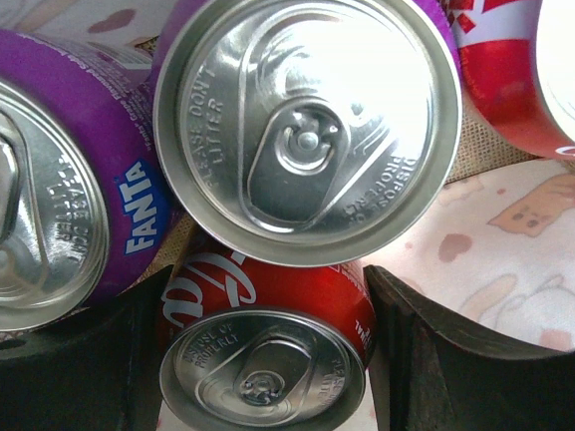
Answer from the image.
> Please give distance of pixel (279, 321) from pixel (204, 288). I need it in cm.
2.0 cm
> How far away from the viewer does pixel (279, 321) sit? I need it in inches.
3.6 in
